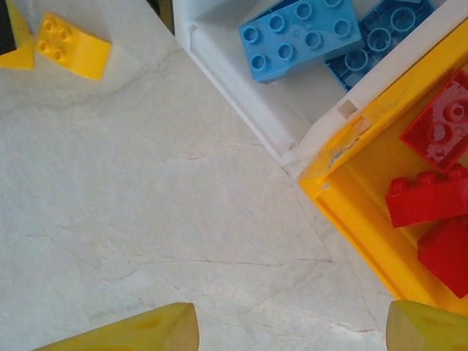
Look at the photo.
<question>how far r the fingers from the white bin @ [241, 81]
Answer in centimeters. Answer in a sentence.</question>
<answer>The fingertips are 16.0 centimetres from the white bin @ [241, 81].</answer>
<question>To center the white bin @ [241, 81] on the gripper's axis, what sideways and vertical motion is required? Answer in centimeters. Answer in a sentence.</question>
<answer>The alignment correction needed for the white bin @ [241, 81] in the end effector's frame is 2.7 centimetres to the left and 2.6 centimetres up.</answer>
